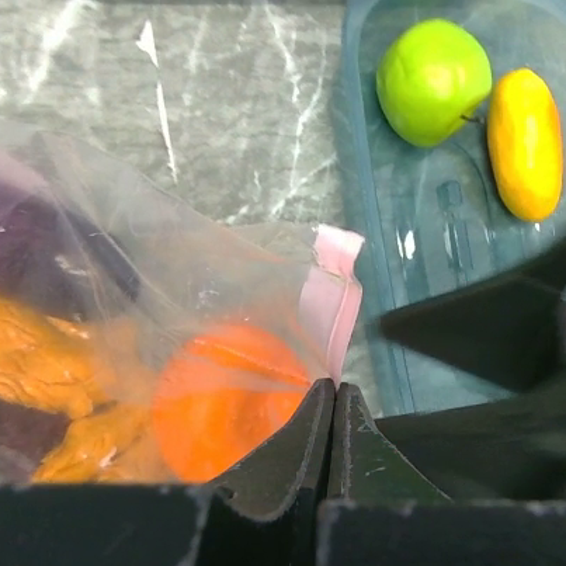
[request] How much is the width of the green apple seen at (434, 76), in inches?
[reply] 3.0 inches
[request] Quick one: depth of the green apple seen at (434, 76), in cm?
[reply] 35.7 centimeters
